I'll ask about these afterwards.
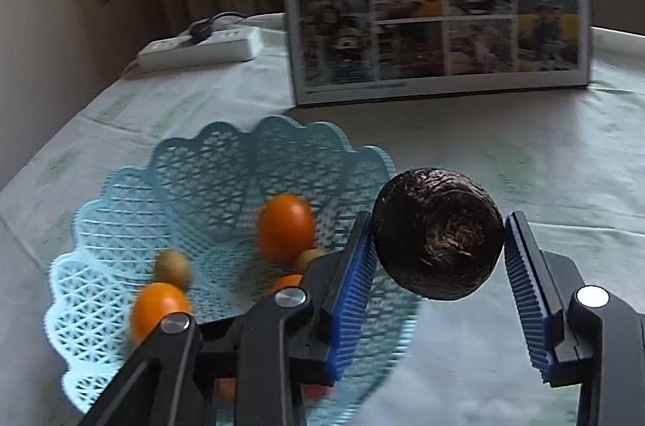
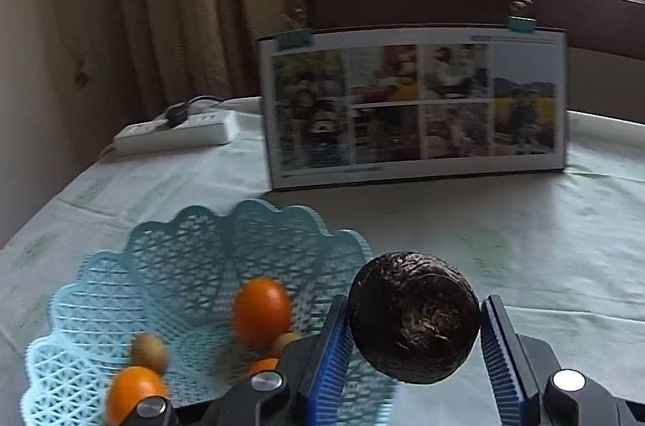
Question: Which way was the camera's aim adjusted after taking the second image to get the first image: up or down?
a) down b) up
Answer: a

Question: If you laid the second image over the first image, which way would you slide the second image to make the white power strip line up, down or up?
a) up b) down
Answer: a

